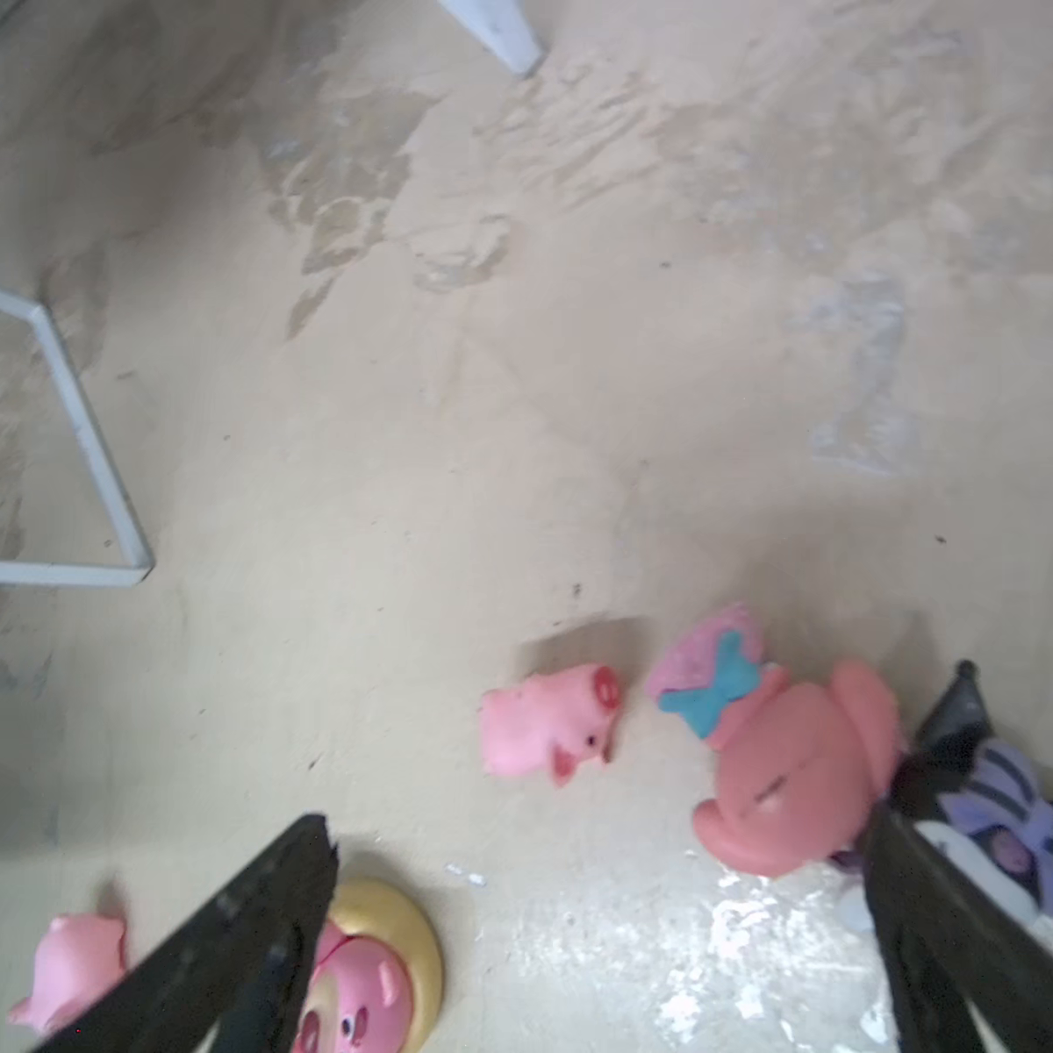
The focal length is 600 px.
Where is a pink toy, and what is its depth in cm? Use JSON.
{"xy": [547, 721], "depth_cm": 17.1}
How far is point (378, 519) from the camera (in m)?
0.242
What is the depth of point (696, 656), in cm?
15.4
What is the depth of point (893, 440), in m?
0.171
